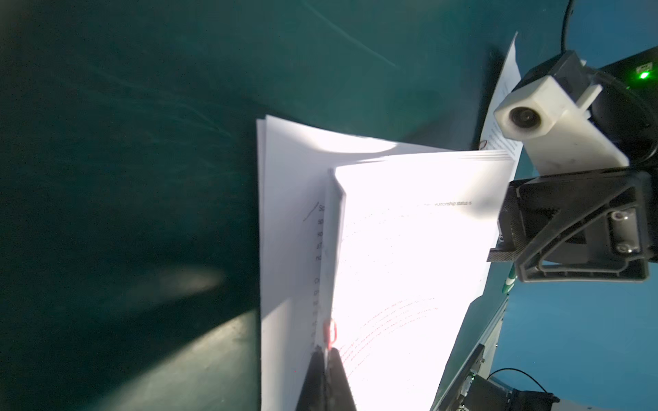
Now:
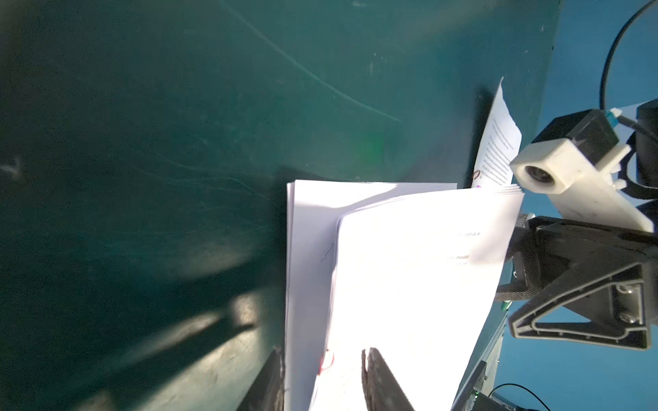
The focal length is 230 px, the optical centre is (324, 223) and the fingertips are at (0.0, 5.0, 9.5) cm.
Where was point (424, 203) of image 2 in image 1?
[424, 162]
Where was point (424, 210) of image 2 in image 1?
[424, 170]
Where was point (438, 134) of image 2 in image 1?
[442, 92]
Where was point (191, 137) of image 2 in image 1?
[127, 44]
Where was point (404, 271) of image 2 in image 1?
[400, 238]
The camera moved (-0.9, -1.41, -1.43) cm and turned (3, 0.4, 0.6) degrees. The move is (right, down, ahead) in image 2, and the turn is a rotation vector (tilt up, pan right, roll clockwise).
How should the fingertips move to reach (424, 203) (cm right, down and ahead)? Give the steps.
Match in image 1: (424, 162)
Lens distortion: small
Without the rotation = (424, 162) rotated by (-3, -0.4, -0.6) degrees = (420, 174)
Disparity in y = 174 - 203 = -29 px
Pixels from centre = 174 - 223 = -49 px
Depth = (focal length * move down - pixels from centre * move ahead) / disparity = (230 * (-1.41) - (-49) * (-1.43)) / (-29) = (-324.3 - 70.07) / (-29) = -394.37 / (-29) = 13.6 cm
Right of the camera = (x - centre x) * depth / focal length = (424 - 324) * 13.6 / 230 = 5.9 cm
Down from the camera = (y - centre y) * depth / focal length = (203 - 223) * 13.6 / 230 = -1.2 cm
Offset = (right, down, depth) - fingertips = (5.9, -1.2, 13.6) - (0.0, 5.0, 9.5) = (5.9, -6.2, 4.1) cm
Between the fingers? no
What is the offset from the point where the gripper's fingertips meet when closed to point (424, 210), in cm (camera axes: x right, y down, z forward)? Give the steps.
Match in image 1: (424, 170)
Lens distortion: small
Without the rotation = (424, 170) rotated by (-3, -0.4, -0.6) degrees = (421, 182)
Disparity in y = 182 - 210 = -28 px
Pixels from centre = 182 - 223 = -41 px
Depth = (focal length * move down - pixels from centre * move ahead) / disparity = (230 * (-1.41) - (-41) * (-1.43)) / (-28) = (-324.3 - 58.63) / (-28) = -382.93 / (-28) = 13.7 cm
Right of the camera = (x - centre x) * depth / focal length = (424 - 324) * 13.7 / 230 = 6.0 cm
Down from the camera = (y - centre y) * depth / focal length = (210 - 223) * 13.7 / 230 = -0.8 cm
Offset = (right, down, depth) - fingertips = (6.0, -0.8, 13.7) - (0.0, 5.0, 9.5) = (6.0, -5.8, 4.2) cm
Between the fingers? no
